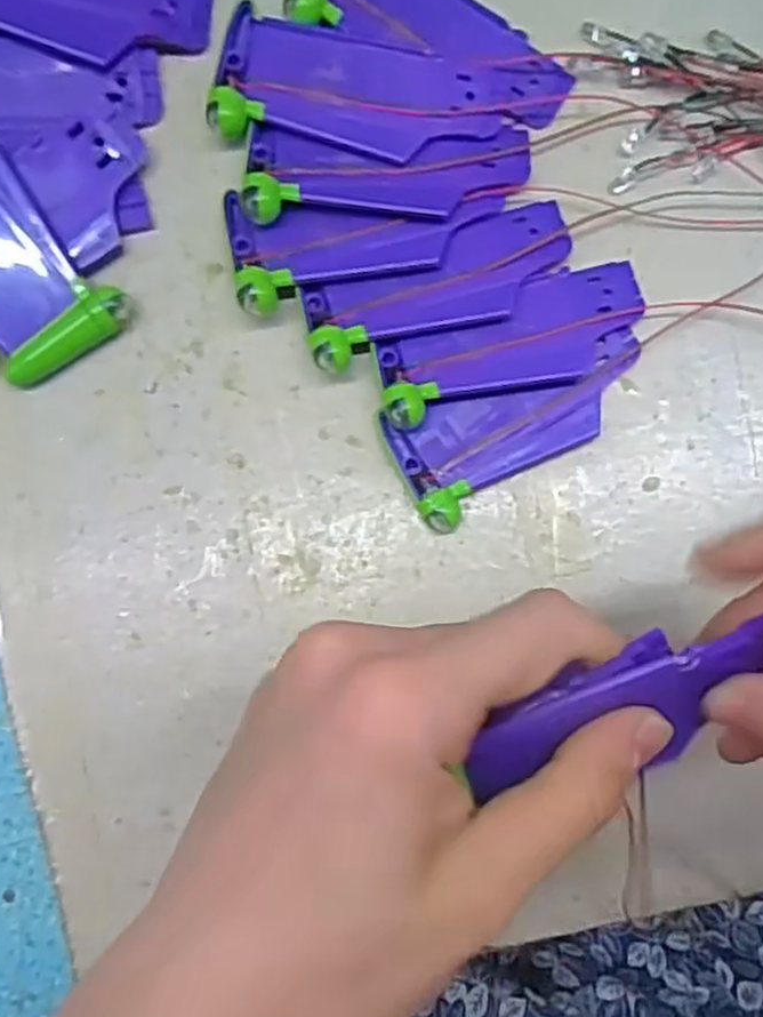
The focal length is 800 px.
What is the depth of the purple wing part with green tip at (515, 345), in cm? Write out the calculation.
Opposite edges: (384, 390), (644, 304)
Physical span: about 8.9 cm
Apparent span = sqrt((644 - 384)^2 + (390 - 304)^2) = 274 px
Depth = focal length * physical span / apparent span = 800 * 8.9 / 274 = 26.0 cm
